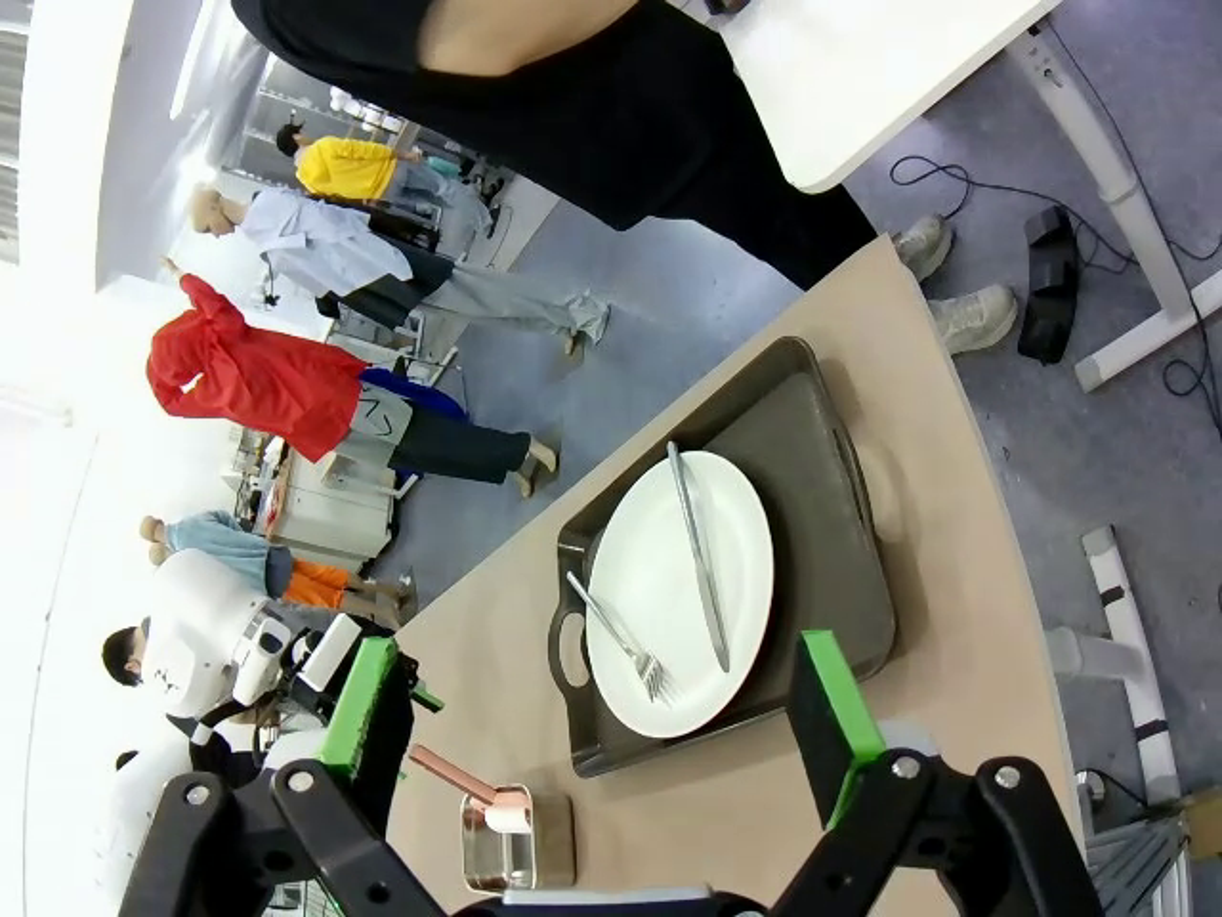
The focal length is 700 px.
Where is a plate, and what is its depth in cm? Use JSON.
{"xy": [678, 583], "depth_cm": 62.2}
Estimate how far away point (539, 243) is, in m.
3.56
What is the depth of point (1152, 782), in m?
0.80
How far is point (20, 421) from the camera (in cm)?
405.1
